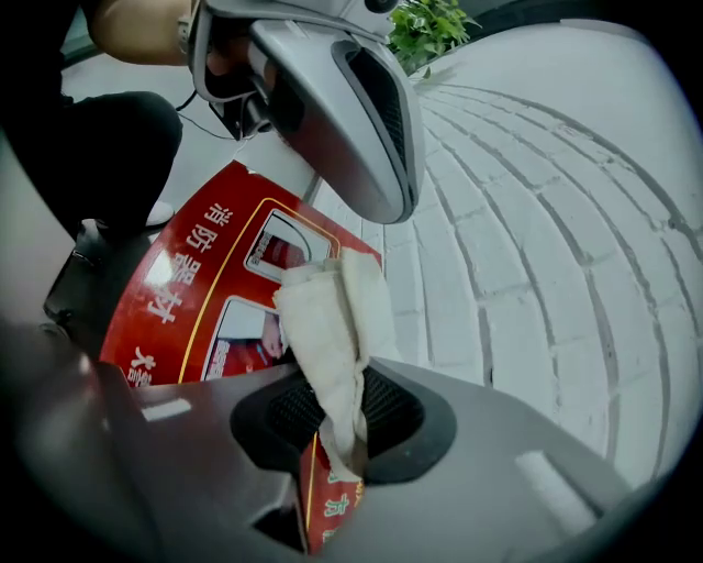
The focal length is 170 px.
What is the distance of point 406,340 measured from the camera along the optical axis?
0.651 feet

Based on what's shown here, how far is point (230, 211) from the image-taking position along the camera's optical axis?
0.097 metres

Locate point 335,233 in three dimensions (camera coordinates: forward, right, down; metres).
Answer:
(0.165, -0.014, -0.041)

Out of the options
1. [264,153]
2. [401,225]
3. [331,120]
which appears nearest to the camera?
[331,120]

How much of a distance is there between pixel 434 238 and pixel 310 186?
974 millimetres

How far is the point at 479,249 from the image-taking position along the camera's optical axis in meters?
0.176

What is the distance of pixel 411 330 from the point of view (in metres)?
0.200

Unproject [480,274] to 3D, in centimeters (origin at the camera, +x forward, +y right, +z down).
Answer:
(16.5, 15.3, 0.0)

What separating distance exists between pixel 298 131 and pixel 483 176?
0.985 feet

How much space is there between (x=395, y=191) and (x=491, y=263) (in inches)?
6.97

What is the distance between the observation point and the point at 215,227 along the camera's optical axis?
0.287 feet

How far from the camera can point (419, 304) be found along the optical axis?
0.685 ft

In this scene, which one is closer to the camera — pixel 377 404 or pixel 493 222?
pixel 377 404

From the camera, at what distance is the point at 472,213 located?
0.654ft

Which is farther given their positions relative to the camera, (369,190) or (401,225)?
(401,225)

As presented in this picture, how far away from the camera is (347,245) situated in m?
0.171

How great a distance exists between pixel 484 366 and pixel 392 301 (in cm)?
14.4
